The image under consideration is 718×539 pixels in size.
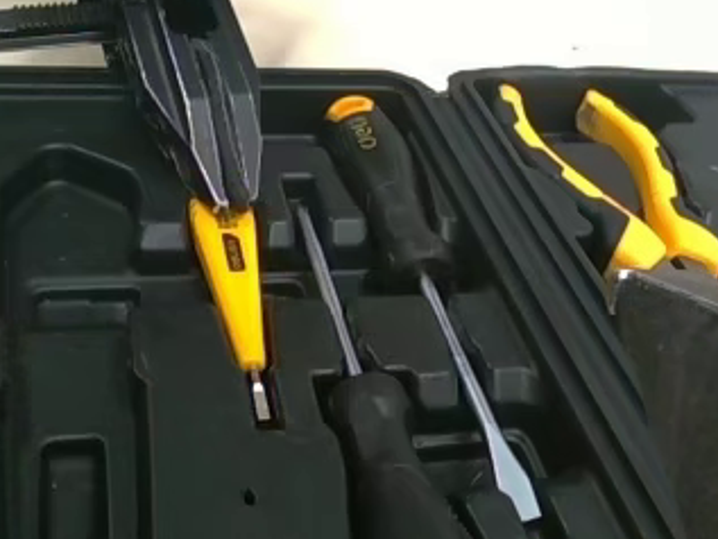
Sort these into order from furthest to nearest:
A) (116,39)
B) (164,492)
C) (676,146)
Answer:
(676,146), (116,39), (164,492)

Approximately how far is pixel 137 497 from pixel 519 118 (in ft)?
0.60

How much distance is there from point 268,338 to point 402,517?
2.35 inches

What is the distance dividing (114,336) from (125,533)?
57 mm

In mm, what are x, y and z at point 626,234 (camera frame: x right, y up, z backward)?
(76, 11, -267)

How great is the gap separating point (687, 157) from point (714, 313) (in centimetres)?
24.1

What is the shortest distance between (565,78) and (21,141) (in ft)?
0.64

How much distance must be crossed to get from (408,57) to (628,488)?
238mm

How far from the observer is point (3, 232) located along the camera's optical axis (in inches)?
9.50

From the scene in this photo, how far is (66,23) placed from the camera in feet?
0.87

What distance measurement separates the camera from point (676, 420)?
0.305 feet

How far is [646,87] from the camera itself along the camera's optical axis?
34.4 centimetres

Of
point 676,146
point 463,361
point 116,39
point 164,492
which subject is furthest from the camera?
point 676,146

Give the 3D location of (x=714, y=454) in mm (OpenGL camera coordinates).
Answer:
(32, -16, -86)

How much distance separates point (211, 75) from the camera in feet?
0.84

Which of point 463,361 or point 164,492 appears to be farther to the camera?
point 463,361

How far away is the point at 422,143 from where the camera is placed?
0.966 ft

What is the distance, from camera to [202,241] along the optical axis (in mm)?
242

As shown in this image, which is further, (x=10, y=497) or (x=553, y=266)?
(x=553, y=266)

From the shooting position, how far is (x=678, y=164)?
30.8cm

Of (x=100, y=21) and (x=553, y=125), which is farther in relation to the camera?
(x=553, y=125)

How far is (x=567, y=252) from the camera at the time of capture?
258 millimetres

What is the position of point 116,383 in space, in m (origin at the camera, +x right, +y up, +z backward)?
(-0.060, -0.028, -0.215)
